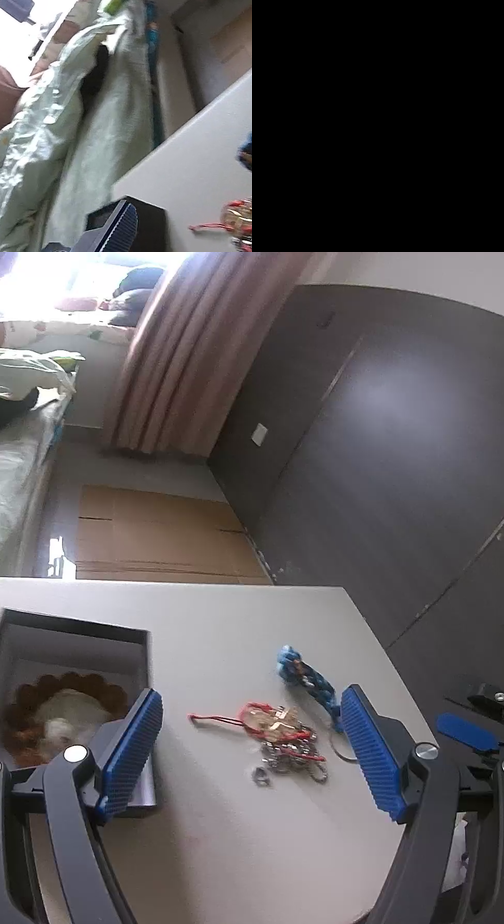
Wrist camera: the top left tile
Order the box at 141,247 and pixel 184,65 by distance to the camera: which is closest? Answer in JSON.
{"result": "box at 141,247"}
In this picture, how far from the camera is pixel 149,116? (Unit: cm) Answer in JSON.
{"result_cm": 73.2}
Please report the distance between the lens and pixel 200,81. (Unit: cm) Answer in JSON.
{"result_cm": 122.3}
Along the viewing direction, how far away is pixel 193,151? (Unit: cm) Answer in JSON.
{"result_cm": 33.7}
